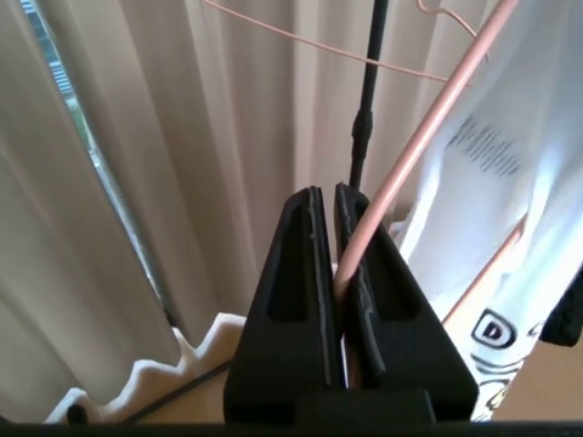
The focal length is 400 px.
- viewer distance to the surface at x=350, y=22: 83 cm
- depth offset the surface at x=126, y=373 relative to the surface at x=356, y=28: 35 cm
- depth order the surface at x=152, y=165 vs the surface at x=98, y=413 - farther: the surface at x=98, y=413
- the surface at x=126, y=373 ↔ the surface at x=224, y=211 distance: 63 cm
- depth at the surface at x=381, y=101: 102 cm
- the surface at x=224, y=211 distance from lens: 99 cm
